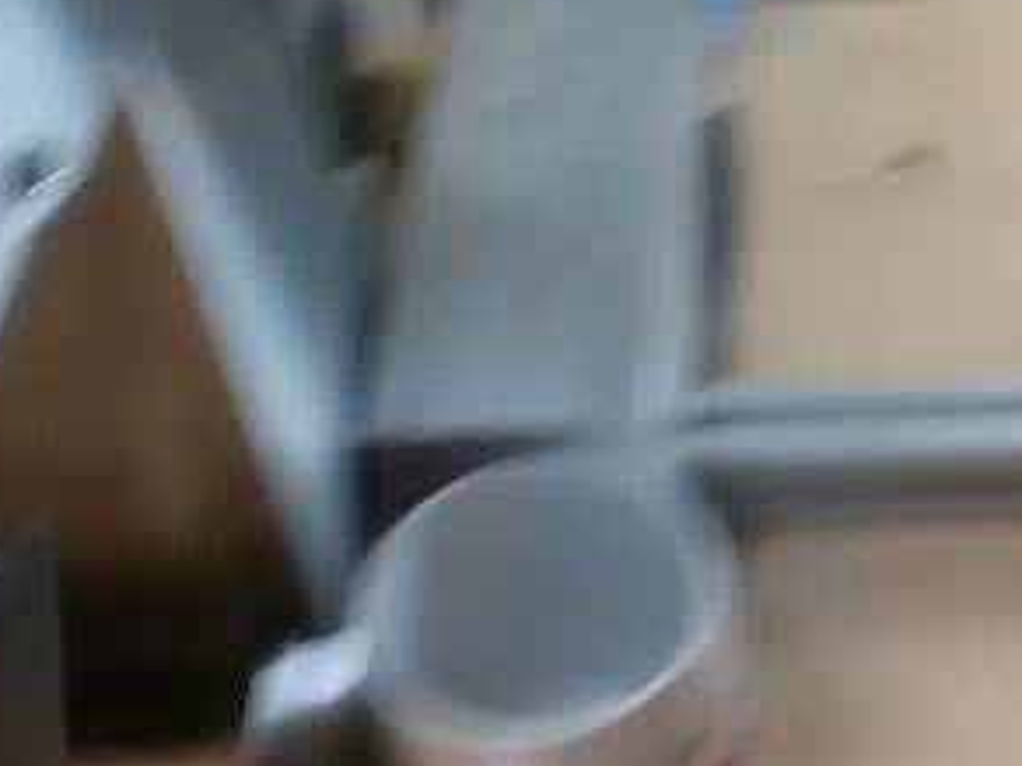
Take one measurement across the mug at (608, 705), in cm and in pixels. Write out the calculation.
Physical size ≈ 8.5 cm
Edge pixels: (387, 742), (753, 681)
Size in pixels = √((753 − 387)² + (742 − 681)²) = 371 px
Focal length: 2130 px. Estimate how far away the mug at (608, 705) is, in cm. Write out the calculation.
Distance = focal length × physical size ÷ size in pixels = 2130 × 8.5 ÷ 371 = 48.8 cm
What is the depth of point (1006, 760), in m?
0.531
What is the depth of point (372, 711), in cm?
45.9
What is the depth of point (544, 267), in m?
0.587
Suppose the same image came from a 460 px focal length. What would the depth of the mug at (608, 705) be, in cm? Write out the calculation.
Distance = focal length × physical size ÷ size in pixels = 460 × 8.5 ÷ 371 = 10.5 cm
